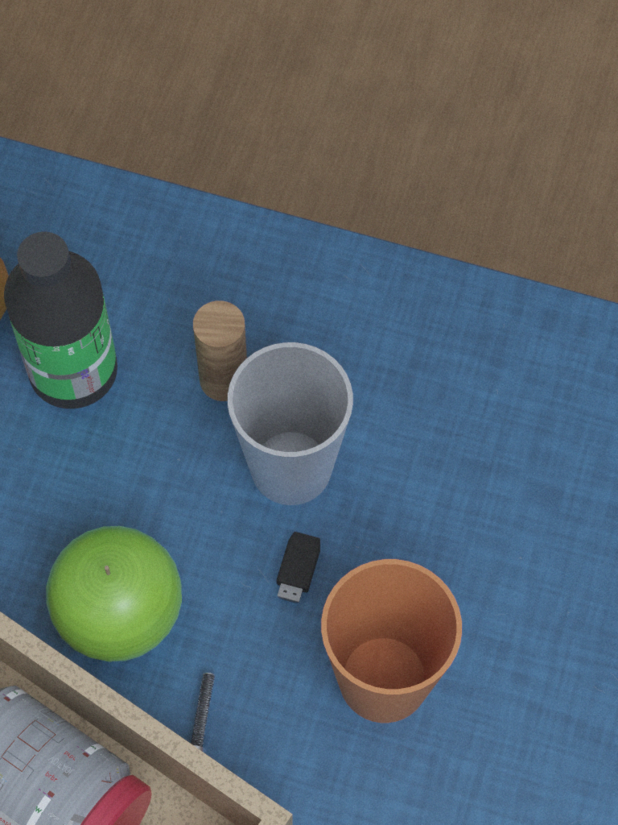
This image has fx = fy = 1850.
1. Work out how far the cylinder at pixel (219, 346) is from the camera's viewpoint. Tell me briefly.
Depth: 113.8 cm.
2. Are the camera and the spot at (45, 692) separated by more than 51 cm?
Yes.
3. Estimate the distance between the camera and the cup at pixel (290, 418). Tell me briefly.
About 118.3 cm from the camera.
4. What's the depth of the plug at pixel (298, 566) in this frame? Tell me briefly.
115.6 cm or so.
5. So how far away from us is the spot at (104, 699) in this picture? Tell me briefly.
That's 105.3 cm.
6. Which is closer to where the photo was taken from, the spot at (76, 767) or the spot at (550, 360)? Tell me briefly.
Closer: the spot at (76, 767)
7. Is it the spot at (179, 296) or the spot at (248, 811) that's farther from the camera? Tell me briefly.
The spot at (179, 296) is further away.
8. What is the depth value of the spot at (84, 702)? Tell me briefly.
It's about 107.2 cm away.
